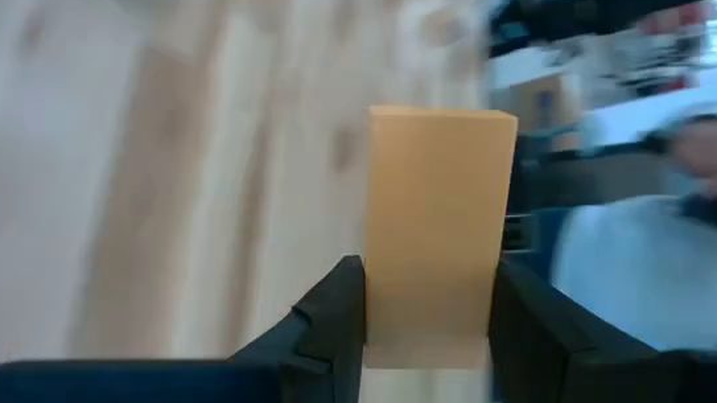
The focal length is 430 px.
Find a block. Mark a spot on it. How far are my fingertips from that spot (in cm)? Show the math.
Where the fingertips would meet: at (425, 278), depth ≈ 11.0 cm
Block: at (440, 171), depth ≈ 9.0 cm
Forward = object depth − fingertip depth = 9.0 − 11.0 = -2.0 cm
Right of the fingertips ≈ 0.1 cm
Down from the fingertips ≈ -2.6 cm
Distance = √(forward² + right² + down²) = √((-2.0)² + 0.1² + (-2.6)²) = 3.3 cm
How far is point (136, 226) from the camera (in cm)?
20.3
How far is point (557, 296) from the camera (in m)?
0.08
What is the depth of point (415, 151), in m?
0.09
